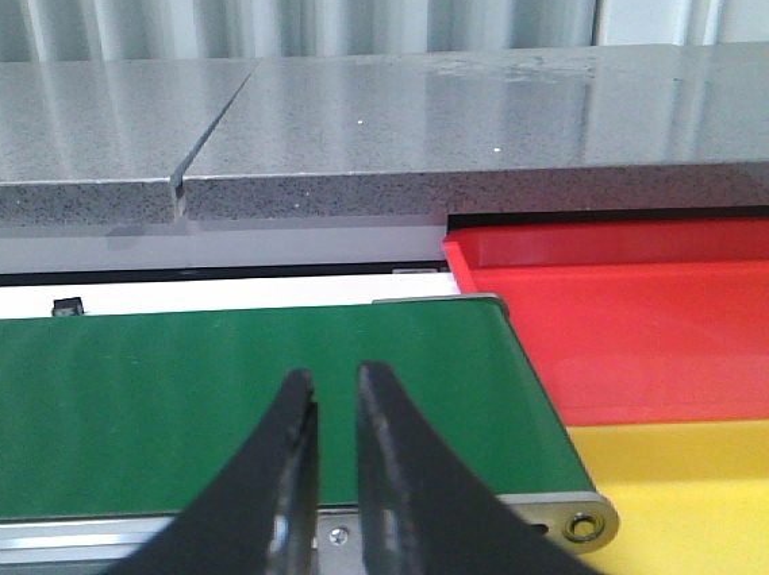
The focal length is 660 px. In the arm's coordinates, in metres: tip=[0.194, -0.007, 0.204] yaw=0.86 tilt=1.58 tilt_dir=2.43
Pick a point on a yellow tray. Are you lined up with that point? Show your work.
Yellow tray: at (685, 483)
Going straight down, the gripper lands at: (345, 416)
Offset right in the image ≈ 0.152 m
Offset up in the image ≈ 0.169 m (as if seen from straight overhead; perspective puts the point's pixel below the landing spot)
Image right, in the arm's axes = (cos(yaw), sin(yaw)) = (cos(0.86), sin(0.86)) = (0.652, 0.758)
Image up, in the arm's axes = (-sin(yaw), cos(yaw)) = (-0.758, 0.652)
Move = offset right * image right + offset up * image up = 0.152 * (0.652, 0.758) + 0.169 * (-0.758, 0.652) = (-0.029, 0.225) m
Target = tip + move = (0.194, -0.007) + (-0.029, 0.225) = (0.165, 0.218) m
Length of the move = sqrt((-0.029)^2 + 0.225^2) = 0.227 m
Lined up (within 0.02 m)? 0.227 >= 0.02, so no
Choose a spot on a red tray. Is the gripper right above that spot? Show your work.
Red tray: at (641, 317)
Going straight down, the gripper lands at: (345, 416)
Offset right in the image ≈ 0.199 m
Offset up in the image ≈ 0.326 m
Image right, in the arm's axes = (cos(yaw), sin(yaw)) = (cos(0.86), sin(0.86)) = (0.652, 0.758)
Image up, in the arm's axes = (-sin(yaw), cos(yaw)) = (-0.758, 0.652)
Move = offset right * image right + offset up * image up = 0.199 * (0.652, 0.758) + 0.326 * (-0.758, 0.652) = (-0.117, 0.363) m
Target = tip + move = (0.194, -0.007) + (-0.117, 0.363) = (0.077, 0.356) m
Length of the move = sqrt((-0.117)^2 + 0.363^2) = 0.381 m
Lined up (within 0.02 m)? 0.381 >= 0.02, so no
